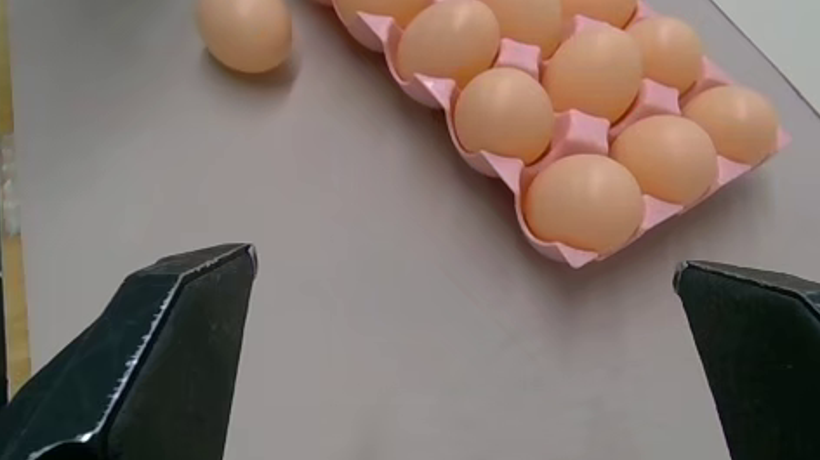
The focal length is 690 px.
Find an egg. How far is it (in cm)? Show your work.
Position in the image: (244, 19)
Opposite edges: (197, 22), (290, 22)
Span in the image = 290 - 197 = 93 px
Physical span ≈ 4.1 cm
Distance = focal length * physical span / span in the image = 690 * 4.1 / 93 = 30.4 cm
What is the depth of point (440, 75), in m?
0.279
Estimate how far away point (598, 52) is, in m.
0.284
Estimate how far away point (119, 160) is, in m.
0.270
